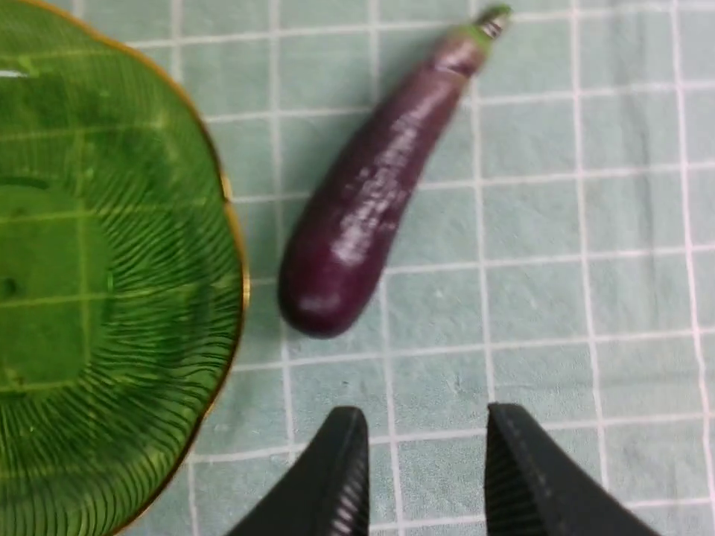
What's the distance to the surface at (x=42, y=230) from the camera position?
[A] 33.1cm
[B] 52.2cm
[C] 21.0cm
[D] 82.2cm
A

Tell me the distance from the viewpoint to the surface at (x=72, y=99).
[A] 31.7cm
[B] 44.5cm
A

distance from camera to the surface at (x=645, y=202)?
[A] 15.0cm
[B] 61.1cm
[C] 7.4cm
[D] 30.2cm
D

